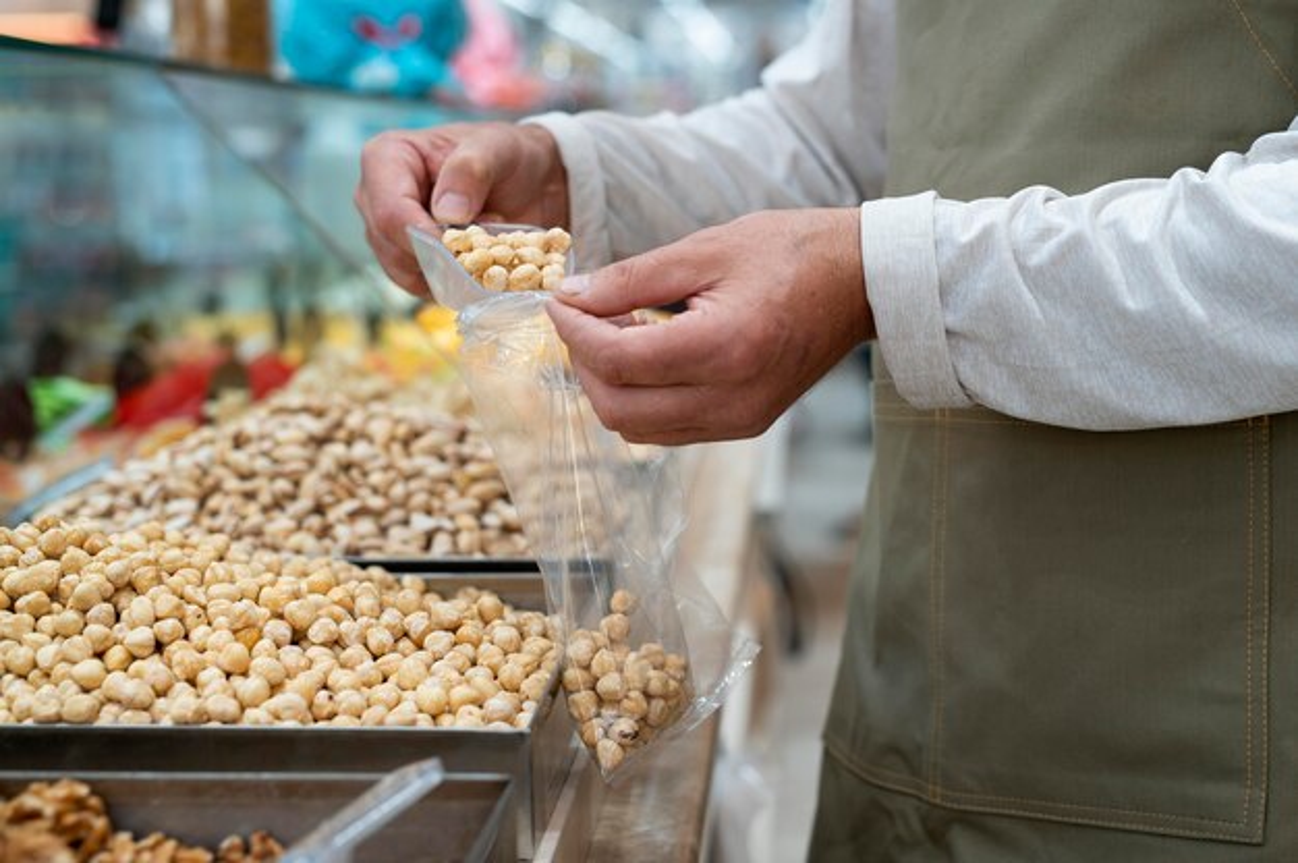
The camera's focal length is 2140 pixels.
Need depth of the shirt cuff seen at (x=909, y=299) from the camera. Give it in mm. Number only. 1000
